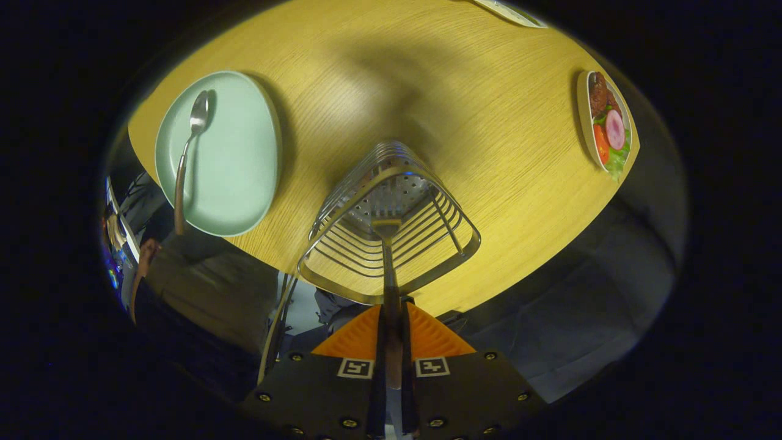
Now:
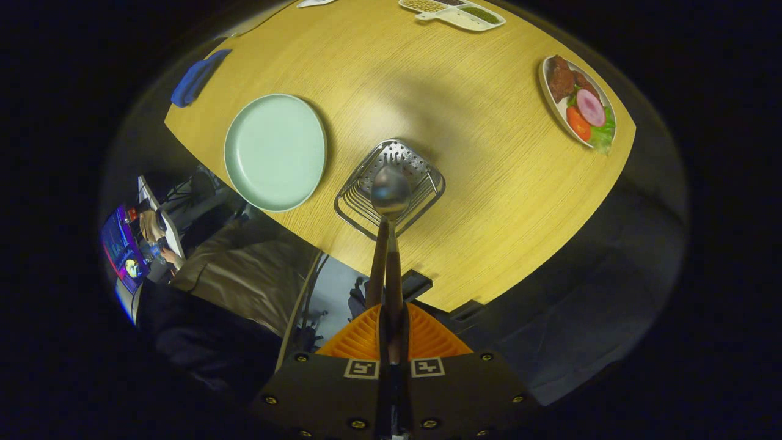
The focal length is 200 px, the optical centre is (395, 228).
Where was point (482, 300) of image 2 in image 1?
[462, 309]
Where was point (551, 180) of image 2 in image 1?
[559, 201]
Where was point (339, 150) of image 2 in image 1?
[301, 149]
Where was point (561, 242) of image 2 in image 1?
[549, 257]
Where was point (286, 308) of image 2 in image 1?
[256, 329]
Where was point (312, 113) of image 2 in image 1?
[260, 96]
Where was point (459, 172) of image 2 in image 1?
[466, 189]
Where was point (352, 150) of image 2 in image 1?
[322, 149]
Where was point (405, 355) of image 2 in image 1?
on the gripper
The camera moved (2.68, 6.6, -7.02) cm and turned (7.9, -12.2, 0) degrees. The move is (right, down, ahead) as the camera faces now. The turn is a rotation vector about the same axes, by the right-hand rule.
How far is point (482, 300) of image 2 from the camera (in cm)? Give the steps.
Match in image 1: (462, 309)
Lens distortion: too large to triangulate
Depth by eye ≈ 37.8 cm
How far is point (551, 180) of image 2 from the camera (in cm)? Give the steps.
Match in image 1: (559, 201)
Lens distortion: too large to triangulate
Depth by eye ≈ 22.8 cm
